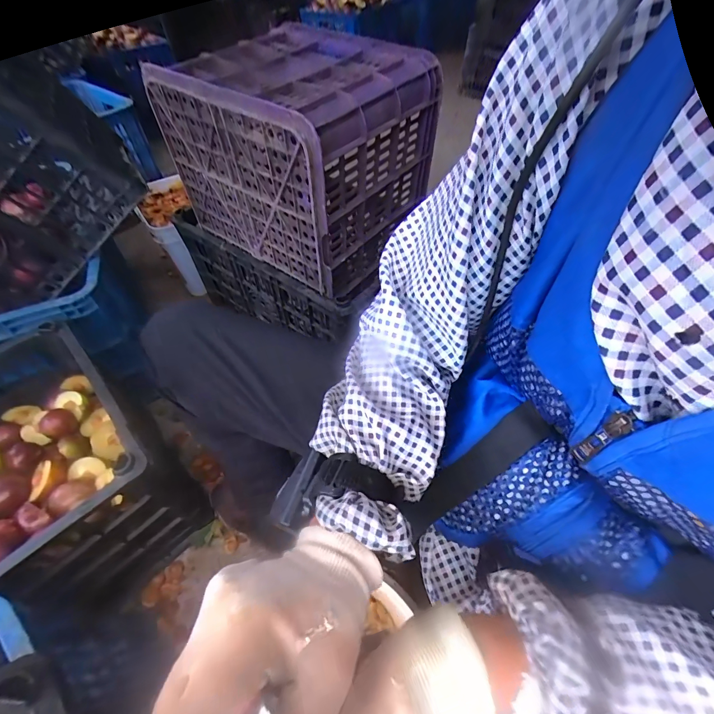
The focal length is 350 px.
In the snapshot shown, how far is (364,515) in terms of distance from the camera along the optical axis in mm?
220

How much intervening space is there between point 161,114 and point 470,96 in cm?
207.0

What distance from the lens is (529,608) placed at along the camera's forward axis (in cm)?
19.3

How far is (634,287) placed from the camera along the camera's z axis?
12.3 centimetres

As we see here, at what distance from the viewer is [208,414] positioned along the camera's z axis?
1.313 ft

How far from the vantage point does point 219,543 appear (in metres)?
0.622

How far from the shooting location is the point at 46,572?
0.414 m

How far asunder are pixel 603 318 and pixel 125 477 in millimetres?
483

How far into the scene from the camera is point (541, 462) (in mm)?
276

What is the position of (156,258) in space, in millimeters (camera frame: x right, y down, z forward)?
(-590, -291, 1036)

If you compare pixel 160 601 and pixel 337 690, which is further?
pixel 160 601

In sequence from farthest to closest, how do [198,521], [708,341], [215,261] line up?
[215,261], [198,521], [708,341]

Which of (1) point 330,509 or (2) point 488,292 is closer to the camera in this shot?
(1) point 330,509

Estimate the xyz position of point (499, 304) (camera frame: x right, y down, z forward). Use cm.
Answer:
(11.1, -4.1, 27.4)

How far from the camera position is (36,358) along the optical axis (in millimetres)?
575

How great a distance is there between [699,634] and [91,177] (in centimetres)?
82.5

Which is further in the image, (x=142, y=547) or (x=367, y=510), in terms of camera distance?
(x=142, y=547)

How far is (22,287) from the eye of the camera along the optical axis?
0.593 metres

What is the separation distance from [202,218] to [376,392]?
0.599 metres

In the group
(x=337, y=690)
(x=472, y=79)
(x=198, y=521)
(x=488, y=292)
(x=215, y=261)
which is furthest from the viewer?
(x=472, y=79)

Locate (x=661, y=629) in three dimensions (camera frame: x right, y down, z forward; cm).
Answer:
(16.9, 15.1, 19.5)

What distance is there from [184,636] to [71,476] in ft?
0.970

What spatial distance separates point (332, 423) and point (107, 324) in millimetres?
554
